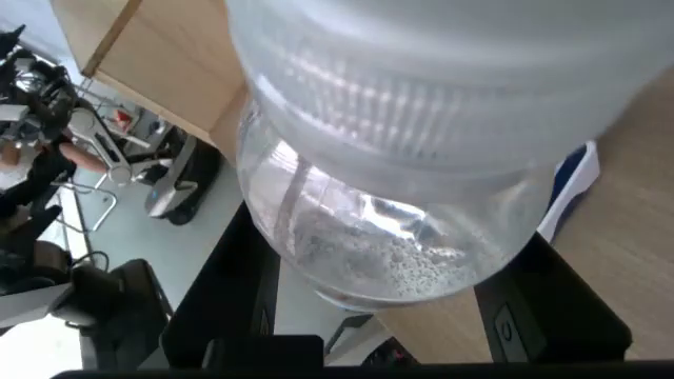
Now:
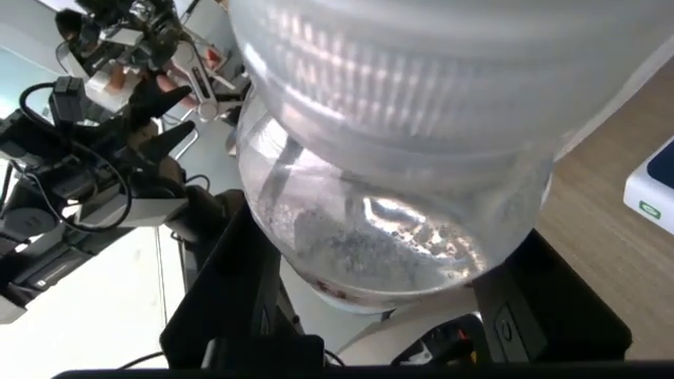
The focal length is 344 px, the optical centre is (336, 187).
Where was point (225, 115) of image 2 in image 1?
[142, 176]
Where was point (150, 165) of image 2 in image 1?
[14, 258]
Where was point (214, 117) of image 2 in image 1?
[130, 179]
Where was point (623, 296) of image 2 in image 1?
[466, 297]
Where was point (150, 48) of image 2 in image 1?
[39, 121]
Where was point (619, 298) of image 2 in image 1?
[463, 300]
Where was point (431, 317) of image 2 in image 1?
[366, 344]
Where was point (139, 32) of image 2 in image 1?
[25, 105]
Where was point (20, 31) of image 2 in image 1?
out of view
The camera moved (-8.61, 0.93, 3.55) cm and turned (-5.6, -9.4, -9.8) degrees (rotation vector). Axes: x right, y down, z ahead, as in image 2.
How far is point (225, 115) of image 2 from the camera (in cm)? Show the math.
Same point in image 1: (142, 176)
Lens distortion: small
Without the rotation = (142, 176) rotated by (5.6, 9.4, 9.8) degrees = (216, 118)
Parallax in x = 216 − 225 = -9 px, too small to triangulate
Depth ≈ 214.6 cm
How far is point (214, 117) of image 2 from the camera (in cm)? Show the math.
Same point in image 1: (130, 179)
Lens distortion: small
Without the rotation = (130, 179) rotated by (5.6, 9.4, 9.8) degrees = (205, 119)
Parallax in x = 205 − 214 = -9 px, too small to triangulate
Depth ≈ 197.8 cm
